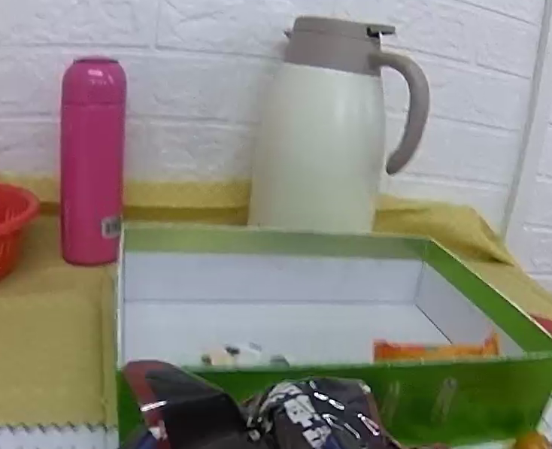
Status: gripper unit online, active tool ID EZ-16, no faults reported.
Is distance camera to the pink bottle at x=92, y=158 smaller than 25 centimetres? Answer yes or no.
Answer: No
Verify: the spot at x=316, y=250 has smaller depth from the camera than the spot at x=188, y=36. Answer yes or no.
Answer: Yes
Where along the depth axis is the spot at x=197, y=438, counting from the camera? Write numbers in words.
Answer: Fifteen centimetres
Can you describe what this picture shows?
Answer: An open box with a few packets in and around it sits on a cloth-covered surface, with a bottle and a large jug behind it against a white brick-patterned wall.
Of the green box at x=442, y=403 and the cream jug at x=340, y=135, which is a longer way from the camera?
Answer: The cream jug
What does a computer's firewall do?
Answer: It monitors network traffic and blocks connections that aren't allowed.
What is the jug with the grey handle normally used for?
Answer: Holding and pouring drinks
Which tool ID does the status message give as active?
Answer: The active tool ID is EZ-16.
